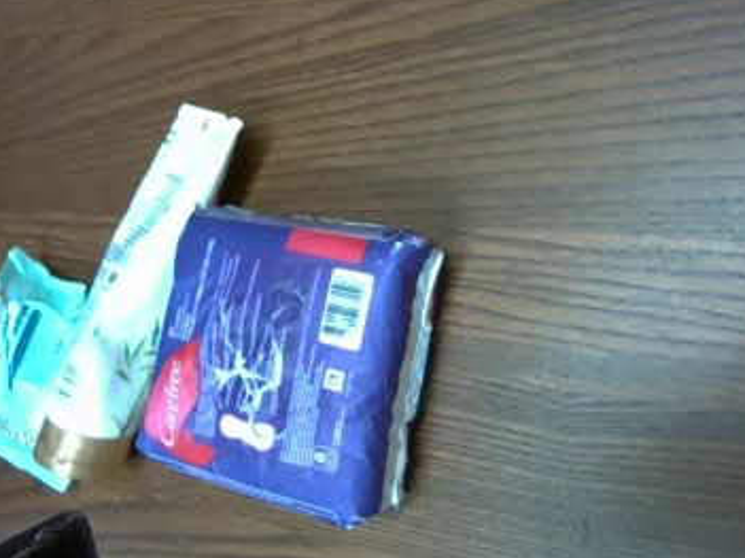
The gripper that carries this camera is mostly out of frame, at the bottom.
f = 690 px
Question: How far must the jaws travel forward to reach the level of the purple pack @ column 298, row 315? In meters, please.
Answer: About 0.197 m along the axis.

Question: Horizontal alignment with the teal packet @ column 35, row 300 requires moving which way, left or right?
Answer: Left, as far as I can tell.

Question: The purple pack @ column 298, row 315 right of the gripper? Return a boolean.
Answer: false

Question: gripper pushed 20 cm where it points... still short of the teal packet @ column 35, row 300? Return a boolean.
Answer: true

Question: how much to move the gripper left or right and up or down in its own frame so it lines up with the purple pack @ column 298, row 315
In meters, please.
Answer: The gripper should go 0.057 m left and 0.060 m down.

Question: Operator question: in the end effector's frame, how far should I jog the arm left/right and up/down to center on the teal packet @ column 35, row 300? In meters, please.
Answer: To line the gripper up with the teal packet @ column 35, row 300 in its own frame, it should move 0.232 m left and 0.097 m down.

